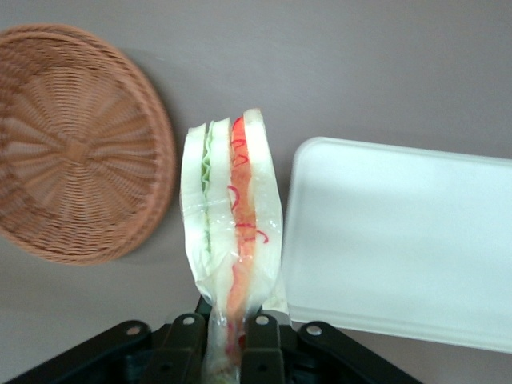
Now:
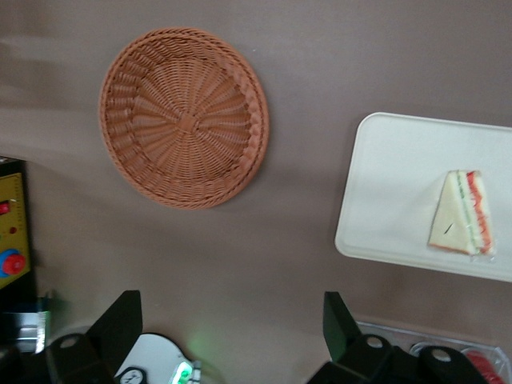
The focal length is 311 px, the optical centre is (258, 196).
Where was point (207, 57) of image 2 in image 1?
[95, 65]
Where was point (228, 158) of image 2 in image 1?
[131, 195]
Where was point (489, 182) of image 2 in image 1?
[463, 224]
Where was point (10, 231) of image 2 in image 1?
out of view
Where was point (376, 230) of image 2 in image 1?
[327, 285]
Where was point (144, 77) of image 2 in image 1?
[15, 91]
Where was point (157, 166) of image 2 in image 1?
[43, 206]
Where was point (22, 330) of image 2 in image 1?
out of view
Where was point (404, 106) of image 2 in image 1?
[353, 129]
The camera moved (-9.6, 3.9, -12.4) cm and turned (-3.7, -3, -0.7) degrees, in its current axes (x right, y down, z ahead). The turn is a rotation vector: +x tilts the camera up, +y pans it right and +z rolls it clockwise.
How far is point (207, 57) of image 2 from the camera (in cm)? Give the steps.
Same point in image 1: (95, 65)
Lens distortion: small
Without the rotation = (95, 65) rotated by (3.7, 3, 0.7) degrees = (112, 43)
Disparity in x = 112 - 207 = -95 px
Pixels from centre = 112 - 258 = -146 px
Depth = (focal length * move right - pixels from centre * move ahead) / disparity = (311 * (-9.6) - (-146) * (-12.4)) / (-95) = (-2985.6 - 1810.4) / (-95) = -4796 / (-95) = 50.5 cm
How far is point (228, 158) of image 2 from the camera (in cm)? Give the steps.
Same point in image 1: (131, 195)
Lens distortion: small
Without the rotation = (131, 195) rotated by (3.7, 3, 0.7) degrees = (149, 174)
Disparity in x = 149 - 228 = -79 px
Pixels from centre = 149 - 258 = -109 px
Depth = (focal length * move right - pixels from centre * move ahead) / disparity = (311 * (-9.6) - (-109) * (-12.4)) / (-79) = (-2985.6 - 1351.6) / (-79) = -4337.2 / (-79) = 54.9 cm
